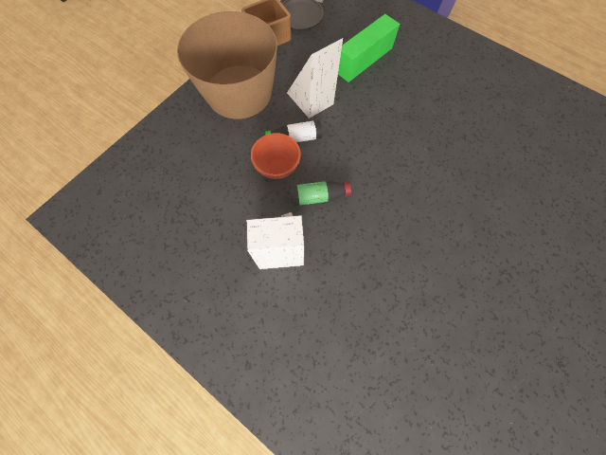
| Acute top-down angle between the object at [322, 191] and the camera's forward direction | 81 deg |
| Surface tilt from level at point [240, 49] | 78 deg |
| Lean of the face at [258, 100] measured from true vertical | 12 deg |
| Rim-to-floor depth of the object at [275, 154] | 5.8 centimetres |
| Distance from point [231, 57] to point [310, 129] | 32.1 centimetres |
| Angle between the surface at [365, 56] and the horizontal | 89 deg |
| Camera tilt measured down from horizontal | 71 deg |
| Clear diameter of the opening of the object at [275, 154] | 10.5 centimetres |
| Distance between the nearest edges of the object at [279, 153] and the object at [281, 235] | 13.6 centimetres |
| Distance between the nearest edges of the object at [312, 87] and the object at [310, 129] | 3.3 centimetres |
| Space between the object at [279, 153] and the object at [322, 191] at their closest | 2.3 centimetres |
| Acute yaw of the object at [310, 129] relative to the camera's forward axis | 78 deg |
